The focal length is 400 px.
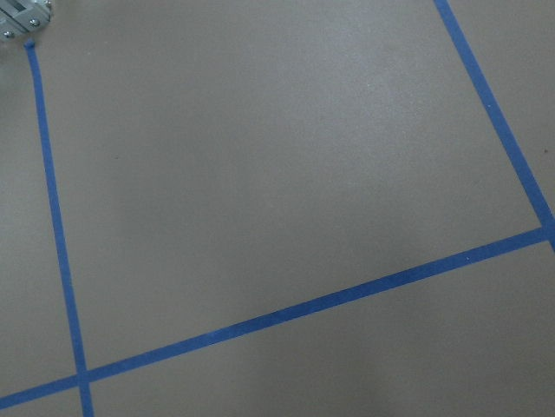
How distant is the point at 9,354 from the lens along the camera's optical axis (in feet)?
1.210

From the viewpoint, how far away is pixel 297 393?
307 millimetres

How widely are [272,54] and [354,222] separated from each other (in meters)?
0.177

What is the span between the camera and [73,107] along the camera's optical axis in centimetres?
41.4

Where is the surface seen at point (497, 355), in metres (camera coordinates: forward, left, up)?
(0.284, -0.156, -0.106)

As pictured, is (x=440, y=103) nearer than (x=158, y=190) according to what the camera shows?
Yes

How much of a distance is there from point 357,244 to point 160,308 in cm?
17.7

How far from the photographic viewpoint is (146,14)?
1.373 ft

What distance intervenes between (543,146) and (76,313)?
0.416 meters

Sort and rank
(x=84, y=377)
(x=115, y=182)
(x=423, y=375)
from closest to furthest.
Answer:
(x=423, y=375) < (x=84, y=377) < (x=115, y=182)

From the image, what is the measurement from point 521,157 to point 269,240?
208 millimetres

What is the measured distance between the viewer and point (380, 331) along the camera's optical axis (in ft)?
0.997

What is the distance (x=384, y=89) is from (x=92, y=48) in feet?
1.010

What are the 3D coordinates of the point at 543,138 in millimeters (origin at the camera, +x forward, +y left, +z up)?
(307, -205, 53)

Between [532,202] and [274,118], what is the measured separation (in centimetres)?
21.8

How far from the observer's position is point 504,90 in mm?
322

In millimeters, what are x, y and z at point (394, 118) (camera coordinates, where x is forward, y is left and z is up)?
(336, -98, 74)

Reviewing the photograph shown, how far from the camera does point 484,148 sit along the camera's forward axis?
315mm

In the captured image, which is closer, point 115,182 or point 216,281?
point 216,281

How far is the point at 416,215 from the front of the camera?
31.6 cm

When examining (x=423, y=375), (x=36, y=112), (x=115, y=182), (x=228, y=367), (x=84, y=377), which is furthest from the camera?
(x=36, y=112)

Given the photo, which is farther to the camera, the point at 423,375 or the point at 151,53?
the point at 151,53

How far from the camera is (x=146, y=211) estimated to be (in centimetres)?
37.0
